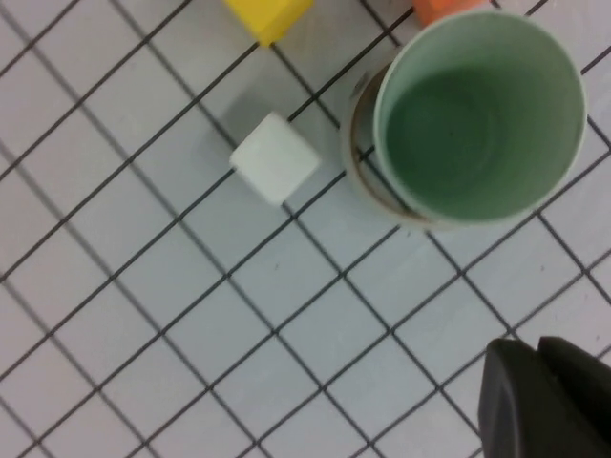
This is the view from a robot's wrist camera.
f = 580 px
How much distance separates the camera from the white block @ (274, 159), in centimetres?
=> It's 28.8 cm away.
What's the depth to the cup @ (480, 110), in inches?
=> It's roughly 12.0 in from the lens.
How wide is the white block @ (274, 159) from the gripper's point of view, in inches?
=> Close to 1.4 in.
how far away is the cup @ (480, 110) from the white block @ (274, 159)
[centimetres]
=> I'd say 11.1 cm.
